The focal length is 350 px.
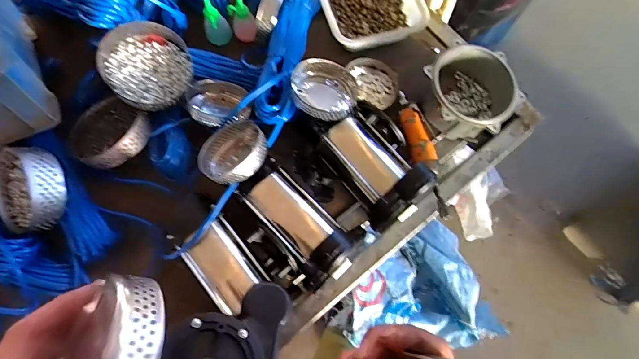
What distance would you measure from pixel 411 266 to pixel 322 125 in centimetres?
60.5

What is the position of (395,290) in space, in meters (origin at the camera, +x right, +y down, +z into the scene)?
(0.198, 0.288, 0.907)

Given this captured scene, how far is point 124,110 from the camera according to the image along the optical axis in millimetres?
618

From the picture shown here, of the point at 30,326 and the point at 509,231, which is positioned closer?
the point at 30,326

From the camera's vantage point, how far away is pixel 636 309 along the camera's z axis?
1.277 meters

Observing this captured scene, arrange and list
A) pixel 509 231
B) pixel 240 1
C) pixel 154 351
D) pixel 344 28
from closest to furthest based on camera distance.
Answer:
pixel 154 351 → pixel 240 1 → pixel 344 28 → pixel 509 231

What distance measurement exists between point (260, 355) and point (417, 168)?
11.51 inches

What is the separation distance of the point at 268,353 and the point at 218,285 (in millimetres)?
168

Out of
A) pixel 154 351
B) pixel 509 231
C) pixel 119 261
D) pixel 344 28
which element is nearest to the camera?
pixel 154 351

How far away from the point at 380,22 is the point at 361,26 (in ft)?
0.131

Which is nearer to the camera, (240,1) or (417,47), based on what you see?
(240,1)

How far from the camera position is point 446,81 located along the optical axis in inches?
26.21

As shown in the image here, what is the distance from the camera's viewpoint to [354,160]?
61.9 centimetres

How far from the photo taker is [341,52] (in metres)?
0.710

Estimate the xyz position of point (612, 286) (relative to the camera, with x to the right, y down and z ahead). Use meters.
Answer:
(1.180, 0.429, 1.400)

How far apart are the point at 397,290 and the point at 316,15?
27.12 inches

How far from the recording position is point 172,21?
0.674 m

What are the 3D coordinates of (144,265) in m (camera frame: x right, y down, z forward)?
(-0.280, 0.139, 0.558)

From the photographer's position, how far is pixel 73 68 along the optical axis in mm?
651

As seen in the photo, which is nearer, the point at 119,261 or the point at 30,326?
the point at 30,326

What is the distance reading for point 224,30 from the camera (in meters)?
0.682

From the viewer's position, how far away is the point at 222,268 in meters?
0.508

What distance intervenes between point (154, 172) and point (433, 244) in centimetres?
79.6
